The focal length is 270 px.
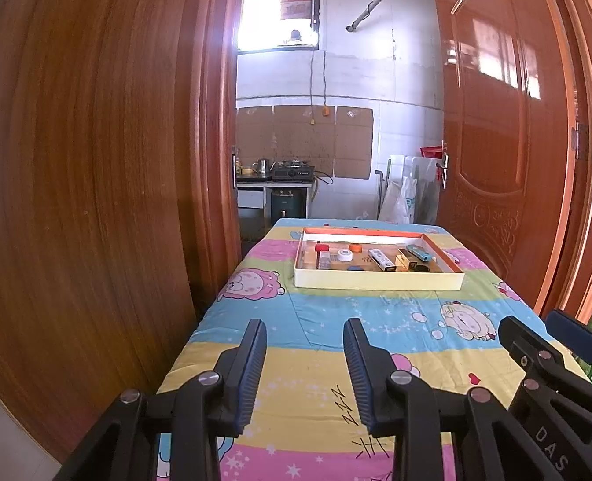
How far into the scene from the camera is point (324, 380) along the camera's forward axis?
24.4 centimetres

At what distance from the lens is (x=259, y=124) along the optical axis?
2298 millimetres

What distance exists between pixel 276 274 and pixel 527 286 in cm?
73.5

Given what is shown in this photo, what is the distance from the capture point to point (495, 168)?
2.477 feet

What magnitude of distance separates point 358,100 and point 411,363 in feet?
7.789

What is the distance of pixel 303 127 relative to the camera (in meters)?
2.266

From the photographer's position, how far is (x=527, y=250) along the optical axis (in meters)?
0.589

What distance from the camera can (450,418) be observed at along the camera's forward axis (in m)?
0.057

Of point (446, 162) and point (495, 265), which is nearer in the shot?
point (495, 265)

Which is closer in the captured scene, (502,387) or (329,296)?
(502,387)

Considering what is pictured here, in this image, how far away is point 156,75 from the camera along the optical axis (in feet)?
0.750

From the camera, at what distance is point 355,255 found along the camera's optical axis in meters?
0.550

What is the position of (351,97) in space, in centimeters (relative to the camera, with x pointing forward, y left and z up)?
(213.4, -47.8, 128.2)

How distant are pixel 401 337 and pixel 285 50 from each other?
259.1 centimetres

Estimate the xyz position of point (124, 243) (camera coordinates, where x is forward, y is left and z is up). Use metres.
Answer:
(0.221, 0.163, -0.001)

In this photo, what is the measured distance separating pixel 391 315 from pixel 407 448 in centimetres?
33.0

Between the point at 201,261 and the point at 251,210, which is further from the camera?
the point at 251,210

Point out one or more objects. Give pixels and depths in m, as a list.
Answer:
- tray (377, 280): 0.417 m
